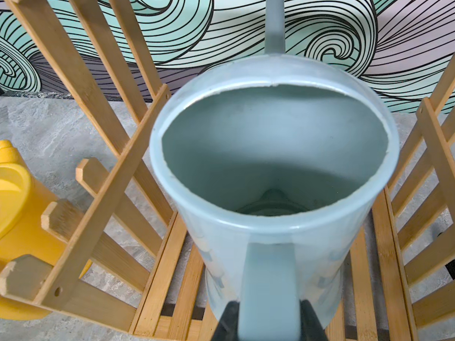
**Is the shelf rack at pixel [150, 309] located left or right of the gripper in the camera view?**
Left

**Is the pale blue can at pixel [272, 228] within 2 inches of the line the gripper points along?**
Yep

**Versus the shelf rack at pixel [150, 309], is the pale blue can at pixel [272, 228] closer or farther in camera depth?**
Closer

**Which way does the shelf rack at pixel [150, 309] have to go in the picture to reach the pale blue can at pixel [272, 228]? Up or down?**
Up

